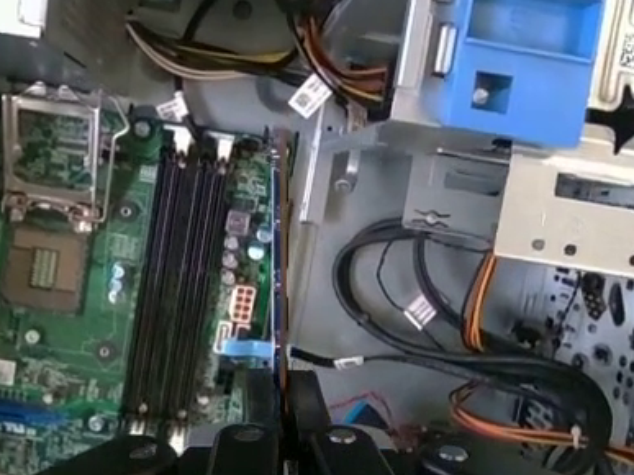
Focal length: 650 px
sensor-to-point x=454, y=136 distance: 21.1 cm
depth reading for point x=199, y=375: 34.0 cm
distance from camera to point x=466, y=312: 31.5 cm
Euclidean point x=354, y=395–point x=74, y=120: 21.2 cm
distance point x=210, y=294 to point x=454, y=136: 16.7 cm
